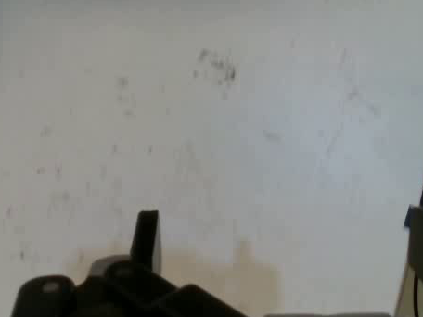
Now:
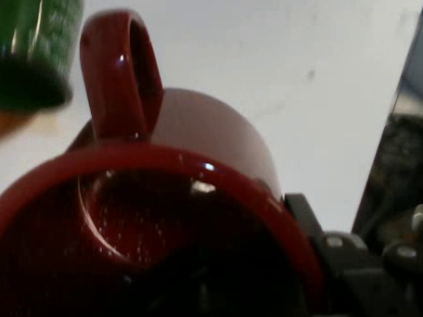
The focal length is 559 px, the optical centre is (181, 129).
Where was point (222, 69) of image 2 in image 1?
out of view
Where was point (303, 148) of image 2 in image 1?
out of view
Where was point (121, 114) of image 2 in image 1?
out of view
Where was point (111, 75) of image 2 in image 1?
out of view
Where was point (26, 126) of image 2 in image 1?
out of view
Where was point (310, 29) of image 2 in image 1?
out of view
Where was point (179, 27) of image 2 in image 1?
out of view
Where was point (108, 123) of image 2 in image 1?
out of view
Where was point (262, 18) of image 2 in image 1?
out of view
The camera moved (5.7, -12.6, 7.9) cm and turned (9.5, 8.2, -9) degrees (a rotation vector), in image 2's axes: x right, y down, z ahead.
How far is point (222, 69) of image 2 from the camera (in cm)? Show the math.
Same point in image 1: out of view, so can't triangulate
Depth ≈ 45.5 cm
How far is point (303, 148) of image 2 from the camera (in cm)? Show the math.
Same point in image 1: out of view, so can't triangulate
Depth ≈ 44.3 cm
